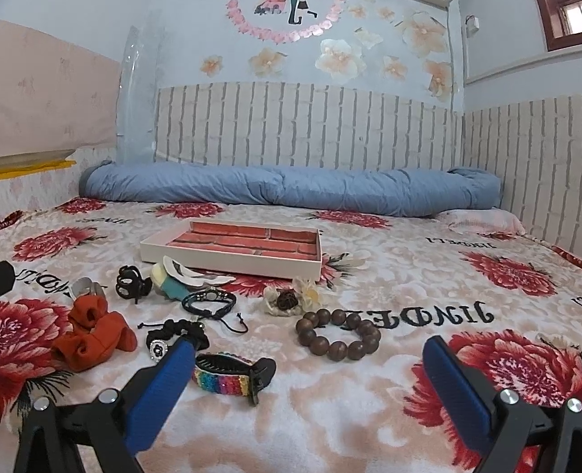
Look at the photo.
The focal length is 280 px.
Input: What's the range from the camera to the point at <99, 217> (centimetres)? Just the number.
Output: 79.4
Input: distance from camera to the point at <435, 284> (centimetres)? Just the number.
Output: 43.7
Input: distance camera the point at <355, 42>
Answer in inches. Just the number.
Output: 49.7
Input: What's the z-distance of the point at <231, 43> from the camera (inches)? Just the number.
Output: 50.2
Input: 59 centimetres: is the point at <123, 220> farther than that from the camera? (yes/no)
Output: Yes
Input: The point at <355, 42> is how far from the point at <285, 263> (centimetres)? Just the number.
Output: 146.8
